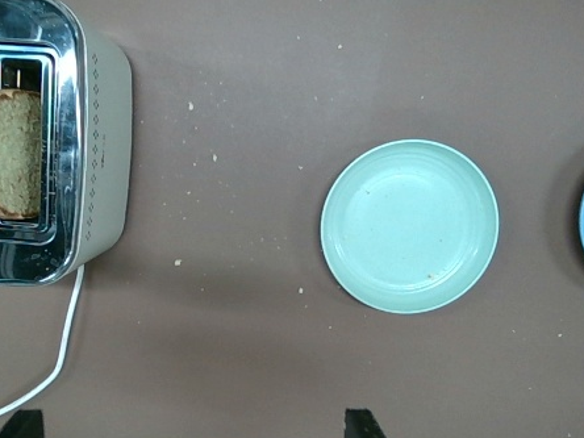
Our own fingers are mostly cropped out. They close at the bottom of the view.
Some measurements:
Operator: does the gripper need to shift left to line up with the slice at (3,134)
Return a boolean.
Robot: true
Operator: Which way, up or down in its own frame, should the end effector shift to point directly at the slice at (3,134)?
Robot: up
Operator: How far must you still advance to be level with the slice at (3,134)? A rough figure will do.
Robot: approximately 25 centimeters
